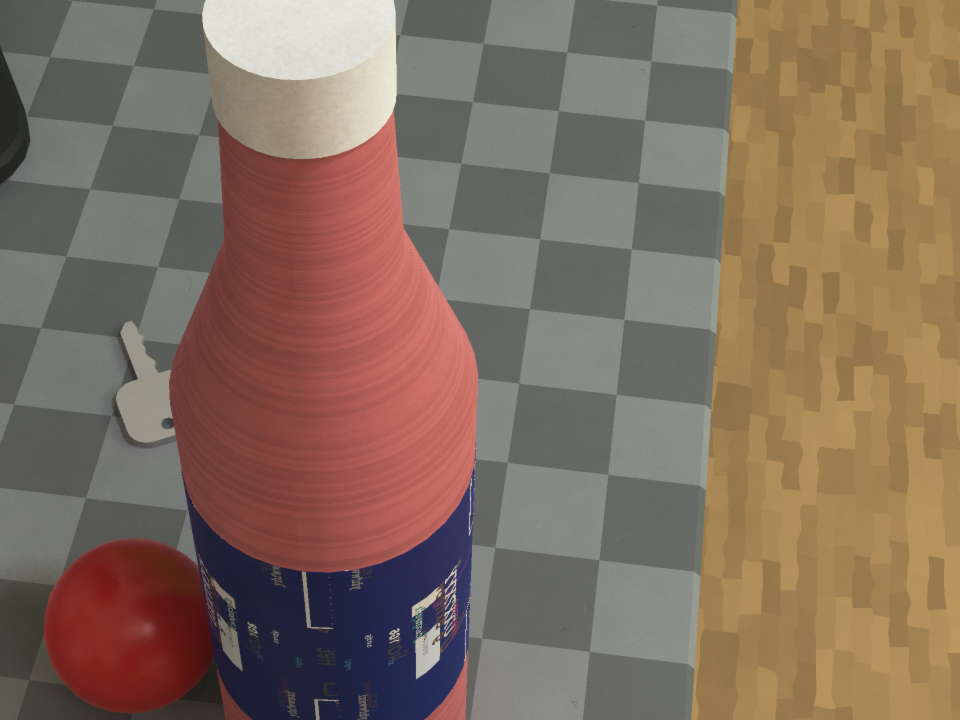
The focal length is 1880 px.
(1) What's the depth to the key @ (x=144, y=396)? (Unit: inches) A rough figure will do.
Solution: 21 inches.
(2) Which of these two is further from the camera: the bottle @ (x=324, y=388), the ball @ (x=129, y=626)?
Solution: The ball.
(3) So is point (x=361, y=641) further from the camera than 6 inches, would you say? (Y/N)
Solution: Y.
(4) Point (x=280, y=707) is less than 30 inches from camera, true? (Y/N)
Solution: Y.
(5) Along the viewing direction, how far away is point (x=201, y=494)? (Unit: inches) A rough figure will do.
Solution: 14 inches.
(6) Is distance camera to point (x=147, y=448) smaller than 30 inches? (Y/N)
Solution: Y.
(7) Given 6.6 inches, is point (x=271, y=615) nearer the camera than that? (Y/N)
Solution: N.
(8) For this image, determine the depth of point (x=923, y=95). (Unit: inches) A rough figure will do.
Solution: 59 inches.
